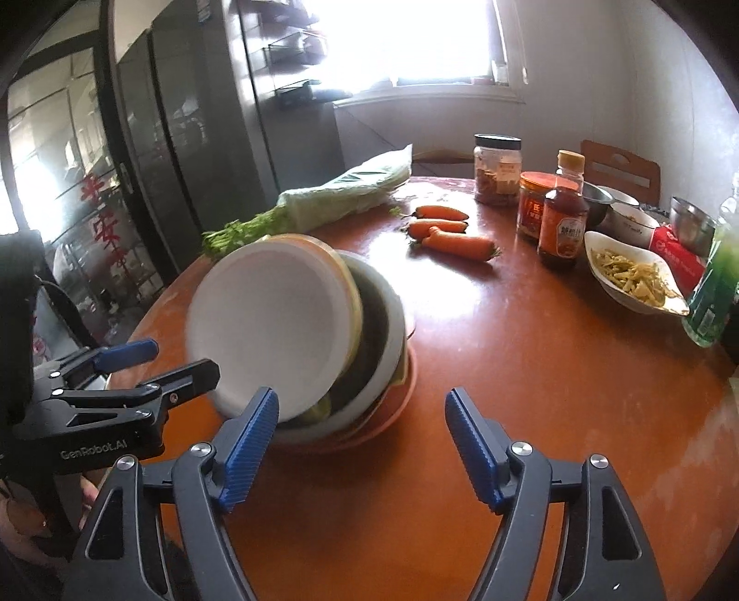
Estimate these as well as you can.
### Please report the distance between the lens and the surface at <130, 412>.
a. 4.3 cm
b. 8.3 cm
b

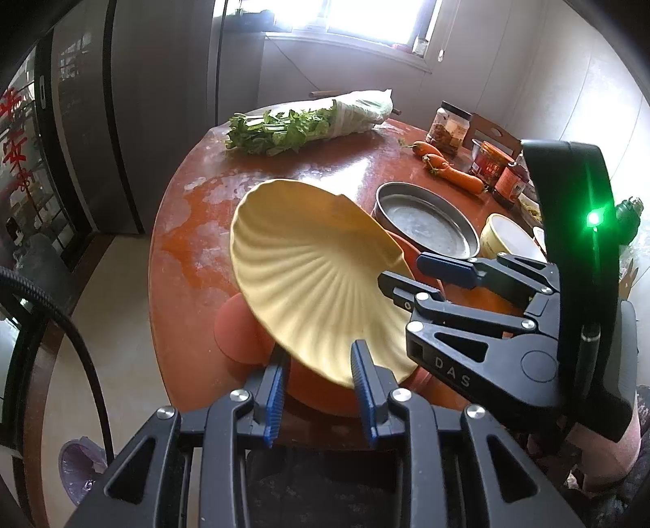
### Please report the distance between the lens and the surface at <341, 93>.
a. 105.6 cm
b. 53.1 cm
a

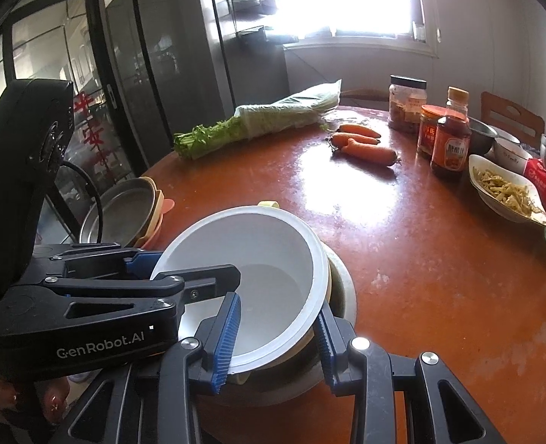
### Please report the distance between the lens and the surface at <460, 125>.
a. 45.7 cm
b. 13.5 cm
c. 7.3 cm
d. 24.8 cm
d

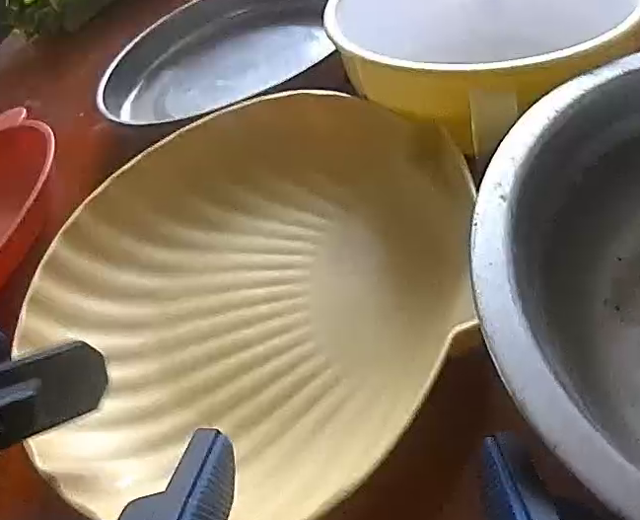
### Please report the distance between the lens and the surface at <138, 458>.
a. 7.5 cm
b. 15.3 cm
b

